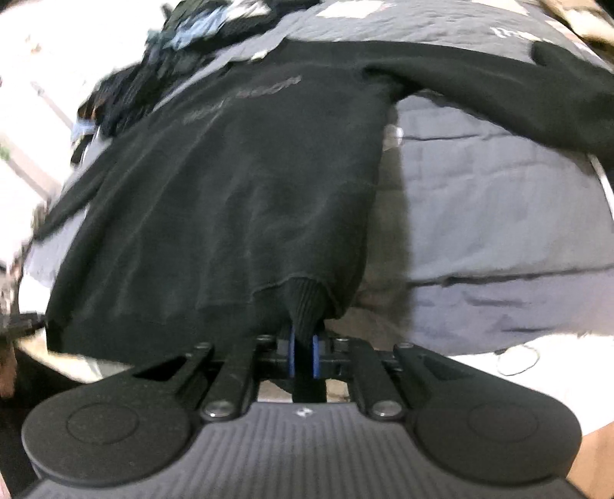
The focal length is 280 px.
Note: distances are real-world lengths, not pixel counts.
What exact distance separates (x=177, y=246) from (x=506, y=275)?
349 millimetres

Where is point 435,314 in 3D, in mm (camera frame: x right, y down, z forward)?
(115, 50, 226)

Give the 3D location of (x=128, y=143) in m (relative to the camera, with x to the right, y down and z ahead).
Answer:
(-0.411, -0.266, 0.541)

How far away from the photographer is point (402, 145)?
29.5 centimetres

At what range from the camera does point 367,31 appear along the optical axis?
0.50 metres

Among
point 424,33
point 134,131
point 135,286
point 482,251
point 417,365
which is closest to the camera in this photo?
point 417,365

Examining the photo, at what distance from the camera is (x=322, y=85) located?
38.2 cm

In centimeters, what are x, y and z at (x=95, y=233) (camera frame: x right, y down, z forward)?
(-34.1, -3.9, 37.7)

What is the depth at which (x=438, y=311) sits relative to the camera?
226mm

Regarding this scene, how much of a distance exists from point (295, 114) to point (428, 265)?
10.74 inches

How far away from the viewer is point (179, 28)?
2.394ft

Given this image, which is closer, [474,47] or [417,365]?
[417,365]

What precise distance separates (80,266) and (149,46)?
98.4 cm

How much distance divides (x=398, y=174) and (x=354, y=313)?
14.9cm

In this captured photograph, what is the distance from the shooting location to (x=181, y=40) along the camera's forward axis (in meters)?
0.73

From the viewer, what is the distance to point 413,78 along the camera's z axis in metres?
0.30

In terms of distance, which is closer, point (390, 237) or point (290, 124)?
point (390, 237)

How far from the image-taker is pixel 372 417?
0.06 meters

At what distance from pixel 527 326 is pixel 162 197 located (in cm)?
44.5

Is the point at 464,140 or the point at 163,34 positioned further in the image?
the point at 163,34

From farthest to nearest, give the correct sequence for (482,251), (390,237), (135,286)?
(135,286)
(390,237)
(482,251)

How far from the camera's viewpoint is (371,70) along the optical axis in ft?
1.13

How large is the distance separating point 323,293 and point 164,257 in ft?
0.83
